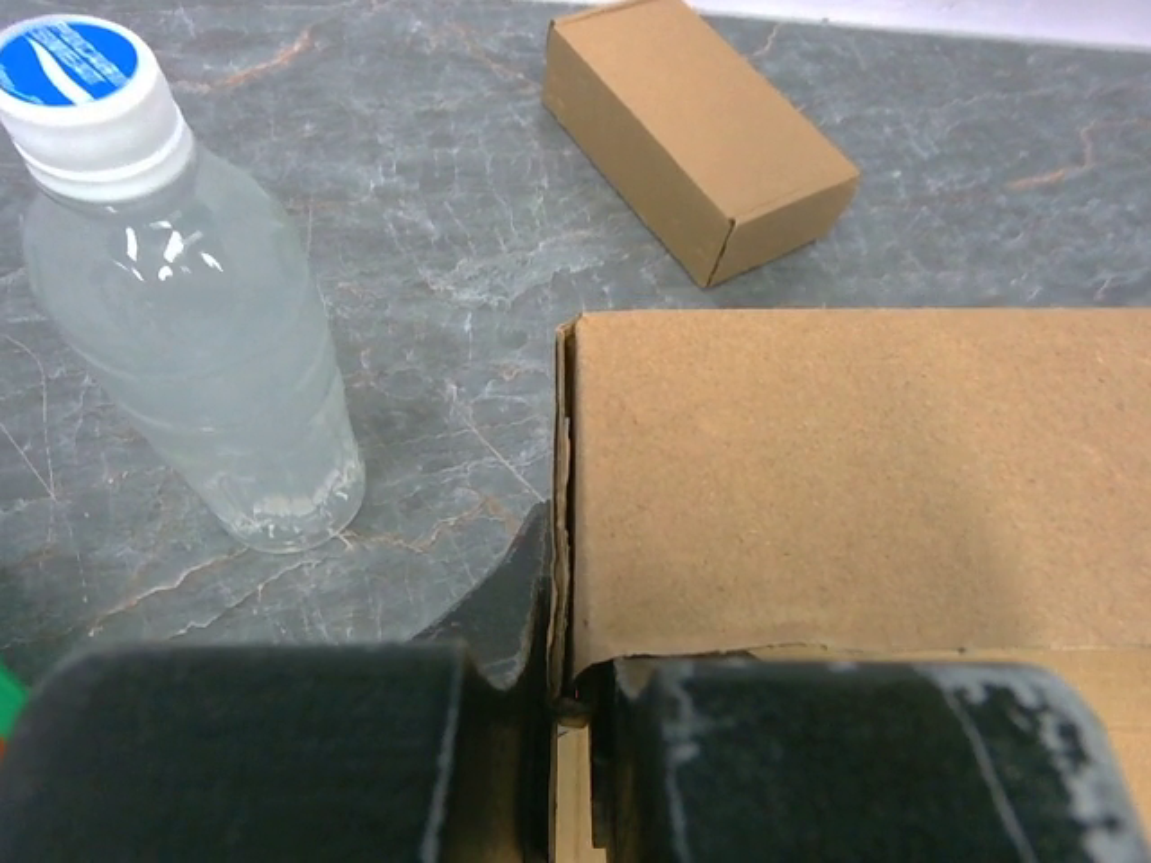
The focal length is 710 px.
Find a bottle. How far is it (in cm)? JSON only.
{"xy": [169, 268], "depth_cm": 16.0}
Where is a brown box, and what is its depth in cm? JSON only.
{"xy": [702, 144], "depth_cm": 37.5}
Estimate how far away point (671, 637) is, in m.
0.073
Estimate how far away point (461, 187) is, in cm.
41.2
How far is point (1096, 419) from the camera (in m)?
0.088
